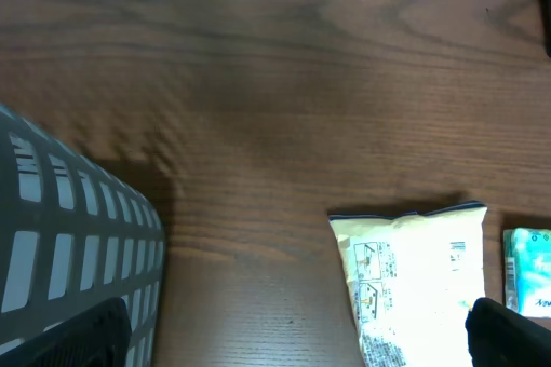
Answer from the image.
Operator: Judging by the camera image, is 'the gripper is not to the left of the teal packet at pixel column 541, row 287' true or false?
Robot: false
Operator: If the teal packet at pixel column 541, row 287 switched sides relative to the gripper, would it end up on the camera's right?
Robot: no
